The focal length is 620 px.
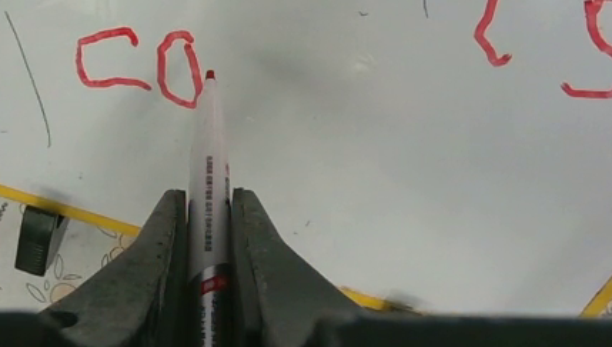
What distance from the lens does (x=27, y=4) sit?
19.8 cm

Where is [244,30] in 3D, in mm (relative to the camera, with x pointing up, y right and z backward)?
(48, -21, -202)

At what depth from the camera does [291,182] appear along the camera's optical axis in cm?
23.7

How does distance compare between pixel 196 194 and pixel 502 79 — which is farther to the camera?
pixel 502 79

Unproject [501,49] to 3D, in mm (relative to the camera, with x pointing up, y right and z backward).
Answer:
(40, 61, -205)

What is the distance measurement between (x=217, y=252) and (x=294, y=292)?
3.5 centimetres

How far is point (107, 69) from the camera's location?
21.1 cm

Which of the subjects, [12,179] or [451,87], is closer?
[451,87]

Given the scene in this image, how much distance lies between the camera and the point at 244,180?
23.7cm

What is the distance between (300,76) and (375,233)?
0.239 feet

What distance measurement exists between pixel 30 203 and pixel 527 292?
0.205 meters

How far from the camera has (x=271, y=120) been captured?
0.222 metres

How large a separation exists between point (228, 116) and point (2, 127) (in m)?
0.091

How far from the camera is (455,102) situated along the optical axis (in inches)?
8.51

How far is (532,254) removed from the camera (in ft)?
0.825

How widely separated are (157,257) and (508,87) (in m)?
0.150

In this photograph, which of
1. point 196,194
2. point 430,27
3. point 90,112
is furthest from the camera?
point 90,112

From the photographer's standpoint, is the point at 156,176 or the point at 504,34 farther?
the point at 156,176

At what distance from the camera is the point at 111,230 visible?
27.0 cm

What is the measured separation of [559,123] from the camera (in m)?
0.219

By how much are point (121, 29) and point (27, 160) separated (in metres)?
0.074

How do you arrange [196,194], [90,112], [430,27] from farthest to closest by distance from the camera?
[90,112]
[430,27]
[196,194]

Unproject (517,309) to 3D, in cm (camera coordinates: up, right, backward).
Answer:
(-5.4, 8.3, -26.8)
